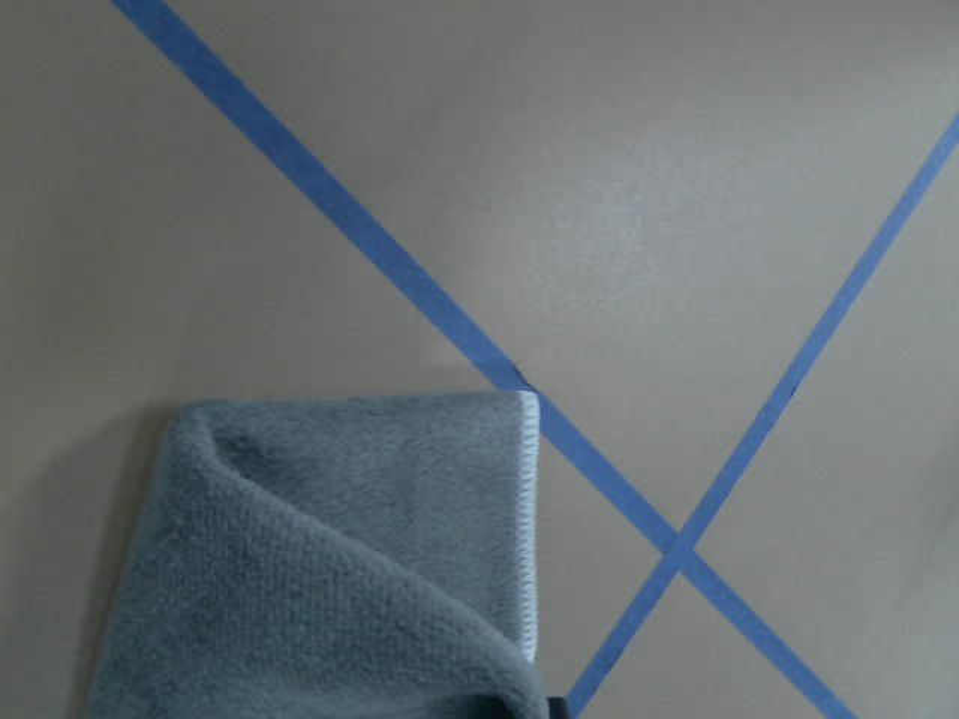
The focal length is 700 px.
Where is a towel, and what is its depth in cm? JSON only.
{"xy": [331, 560], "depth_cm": 17.9}
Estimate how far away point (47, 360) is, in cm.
17.7
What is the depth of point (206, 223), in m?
0.19
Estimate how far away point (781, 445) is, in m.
0.28
